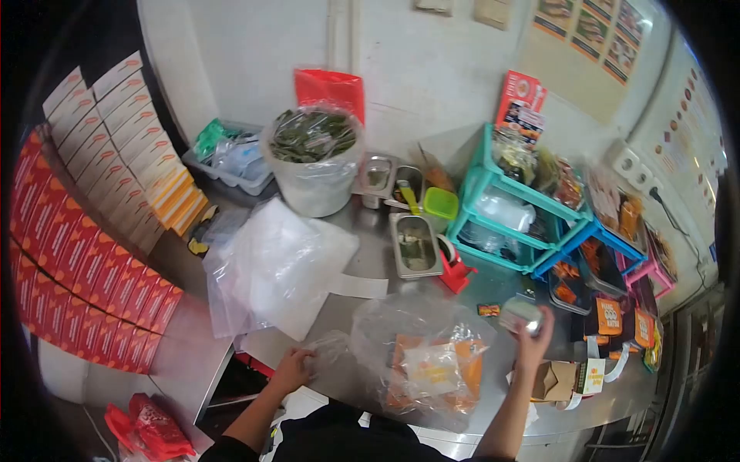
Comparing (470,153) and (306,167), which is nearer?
(306,167)

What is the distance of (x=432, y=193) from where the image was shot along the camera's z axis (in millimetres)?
640

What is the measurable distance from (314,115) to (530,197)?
58.5cm

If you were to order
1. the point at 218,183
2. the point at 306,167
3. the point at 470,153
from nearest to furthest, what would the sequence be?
the point at 306,167 < the point at 470,153 < the point at 218,183

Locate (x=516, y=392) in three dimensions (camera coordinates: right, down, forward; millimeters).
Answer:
(272, 312, 305)

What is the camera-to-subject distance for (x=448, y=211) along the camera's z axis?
24.49 inches

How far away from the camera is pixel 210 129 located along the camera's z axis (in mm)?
815

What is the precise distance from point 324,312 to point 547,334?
50.4 cm

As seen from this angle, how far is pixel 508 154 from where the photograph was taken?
42.3 centimetres

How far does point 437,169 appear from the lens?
2.106ft

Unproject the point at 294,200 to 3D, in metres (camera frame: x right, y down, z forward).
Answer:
(-0.215, -0.075, 0.623)

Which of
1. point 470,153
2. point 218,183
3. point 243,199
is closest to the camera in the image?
point 470,153

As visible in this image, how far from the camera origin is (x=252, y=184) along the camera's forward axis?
0.68 metres

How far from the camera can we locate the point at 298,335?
0.51 meters

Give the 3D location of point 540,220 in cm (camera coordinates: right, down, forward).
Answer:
(45.8, -2.1, 53.0)

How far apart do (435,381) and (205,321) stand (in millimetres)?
611

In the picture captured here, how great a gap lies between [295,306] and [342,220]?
1.060ft

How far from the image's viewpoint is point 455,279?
578 mm

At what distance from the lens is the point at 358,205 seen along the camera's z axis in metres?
0.75

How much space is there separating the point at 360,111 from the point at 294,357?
2.036 feet

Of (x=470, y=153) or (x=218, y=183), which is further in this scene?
(x=218, y=183)

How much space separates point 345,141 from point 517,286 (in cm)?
65.9
